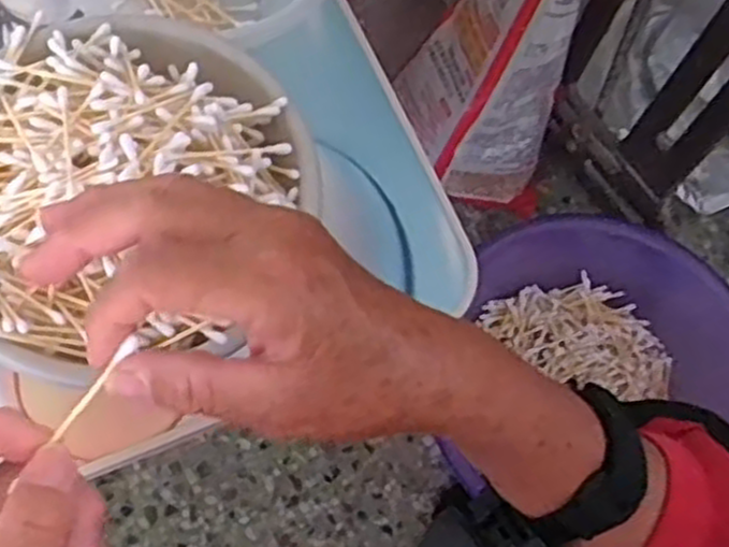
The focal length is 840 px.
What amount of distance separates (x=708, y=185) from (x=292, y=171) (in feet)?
2.648

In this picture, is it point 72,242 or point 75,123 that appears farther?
point 75,123

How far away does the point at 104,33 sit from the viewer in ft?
1.381

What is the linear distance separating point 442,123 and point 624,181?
0.741 ft

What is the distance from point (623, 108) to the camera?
3.560ft

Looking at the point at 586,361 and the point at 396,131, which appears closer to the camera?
the point at 396,131

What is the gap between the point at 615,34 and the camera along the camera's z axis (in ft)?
2.997

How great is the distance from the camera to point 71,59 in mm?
407

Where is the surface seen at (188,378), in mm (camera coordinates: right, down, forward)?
(-55, 33, 261)

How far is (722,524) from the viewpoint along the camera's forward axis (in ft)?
1.119

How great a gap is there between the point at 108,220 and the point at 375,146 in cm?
25.5

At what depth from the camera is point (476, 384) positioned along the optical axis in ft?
0.953

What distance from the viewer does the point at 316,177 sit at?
417 millimetres

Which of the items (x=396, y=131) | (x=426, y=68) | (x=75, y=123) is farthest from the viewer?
(x=426, y=68)

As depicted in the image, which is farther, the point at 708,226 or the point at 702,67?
the point at 708,226

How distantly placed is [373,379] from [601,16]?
72.5 cm

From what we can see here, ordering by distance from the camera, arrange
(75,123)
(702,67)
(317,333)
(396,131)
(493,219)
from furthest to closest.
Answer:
(493,219) → (702,67) → (396,131) → (75,123) → (317,333)

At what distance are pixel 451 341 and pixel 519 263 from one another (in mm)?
772

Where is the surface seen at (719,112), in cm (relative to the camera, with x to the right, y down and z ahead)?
(36.0, -16.4, 87.3)

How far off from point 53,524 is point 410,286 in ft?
0.874

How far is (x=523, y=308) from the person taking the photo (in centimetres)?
101.9

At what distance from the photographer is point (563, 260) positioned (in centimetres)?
101.9

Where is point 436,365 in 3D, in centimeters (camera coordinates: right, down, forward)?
(2.3, 3.0, 27.7)
